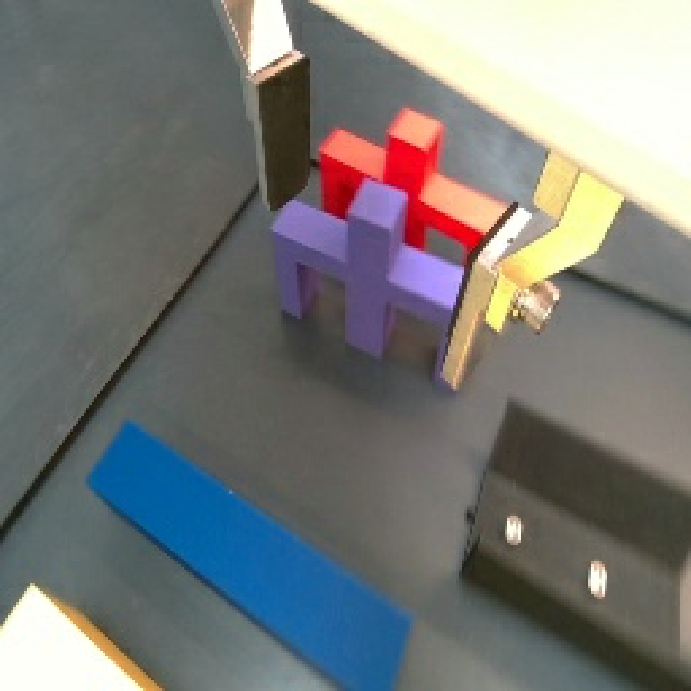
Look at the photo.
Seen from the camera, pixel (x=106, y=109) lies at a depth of 33 cm.
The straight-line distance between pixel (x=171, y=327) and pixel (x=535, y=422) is 29 cm.
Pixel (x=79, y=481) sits 29 cm from the camera.
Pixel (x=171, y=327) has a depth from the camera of 36 cm.
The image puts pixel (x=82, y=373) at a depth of 31 cm.
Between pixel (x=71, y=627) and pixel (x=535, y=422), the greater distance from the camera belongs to pixel (x=535, y=422).
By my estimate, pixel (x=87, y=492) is 29 cm from the camera.
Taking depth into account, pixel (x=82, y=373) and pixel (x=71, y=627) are 15 cm apart.
